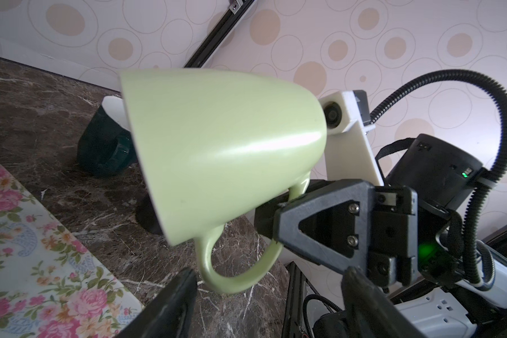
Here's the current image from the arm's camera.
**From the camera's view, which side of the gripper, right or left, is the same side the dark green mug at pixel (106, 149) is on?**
left

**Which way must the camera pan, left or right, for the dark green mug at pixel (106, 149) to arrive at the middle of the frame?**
left

